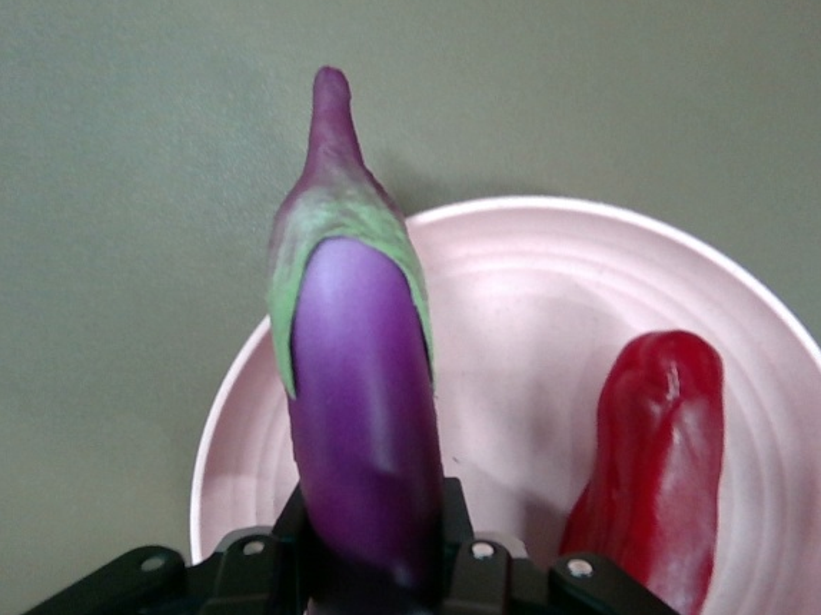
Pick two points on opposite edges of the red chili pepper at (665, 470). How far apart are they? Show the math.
Real size ≈ 3.1 cm
Edges: (597, 452), (717, 484)
Size in the image = sqrt((717 - 597)^2 + (484 - 452)^2) = 124 px
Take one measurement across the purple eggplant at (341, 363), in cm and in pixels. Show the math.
Real size ≈ 3.4 cm
Edges: (280, 371), (431, 353)
Size in the image = sqrt((431 - 280)^2 + (371 - 353)^2) = 152 px
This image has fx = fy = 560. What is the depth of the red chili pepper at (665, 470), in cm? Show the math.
Distance from the camera = focal length * real size / size in the image = 560 * 3.1 / 124 = 14.0 cm
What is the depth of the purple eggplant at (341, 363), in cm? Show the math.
Distance from the camera = focal length * real size / size in the image = 560 * 3.4 / 152 = 12.5 cm
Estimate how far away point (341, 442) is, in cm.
12.0
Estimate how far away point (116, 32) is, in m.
0.186
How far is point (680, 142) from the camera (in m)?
0.180
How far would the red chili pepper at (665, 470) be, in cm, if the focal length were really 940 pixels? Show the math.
Distance from the camera = focal length * real size / size in the image = 940 * 3.1 / 124 = 23.5 cm
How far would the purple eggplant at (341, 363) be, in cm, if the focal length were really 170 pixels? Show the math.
Distance from the camera = focal length * real size / size in the image = 170 * 3.4 / 152 = 3.8 cm
